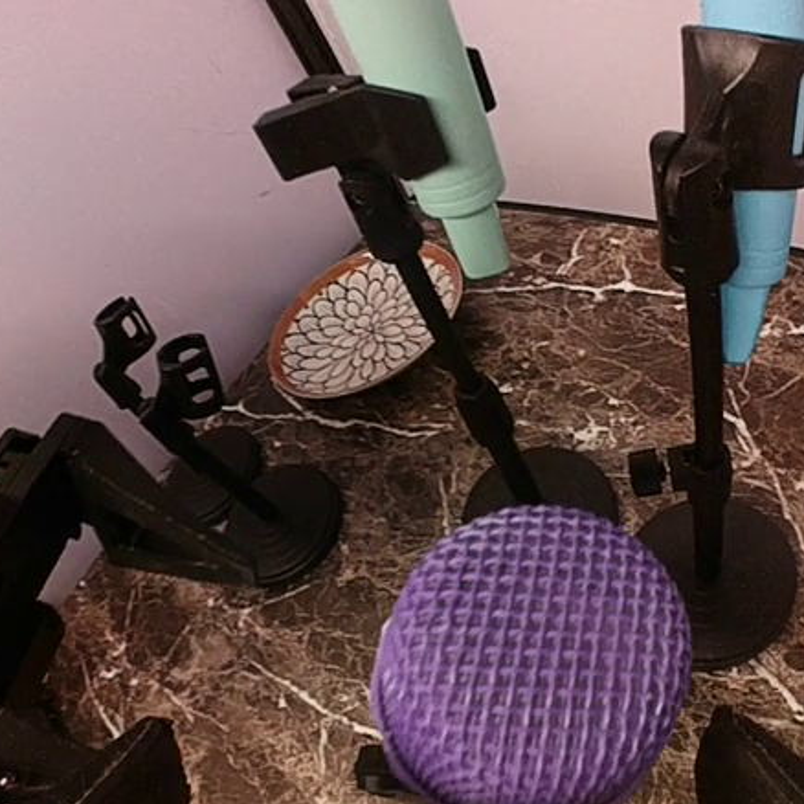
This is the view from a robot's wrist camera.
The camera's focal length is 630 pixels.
If the picture loses rows of pixels from its bottom, does the purple microphone seen at (533,678) outlast the teal microphone seen at (406,44)? -> no
Would a person facing the camera see the teal microphone seen at (406,44) to the right of the purple microphone seen at (533,678)? -> yes
Which would a lidar pulse from the camera bounce back from later: the purple microphone seen at (533,678) or the teal microphone seen at (406,44)? -> the teal microphone
Zoomed in at the top of this image and scrolling down, which of the purple microphone seen at (533,678) or the teal microphone seen at (406,44) comes into view first? -> the teal microphone
If the teal microphone seen at (406,44) is handed over to where the purple microphone seen at (533,678) sits, which way does it travel in the image, left or right? -> right
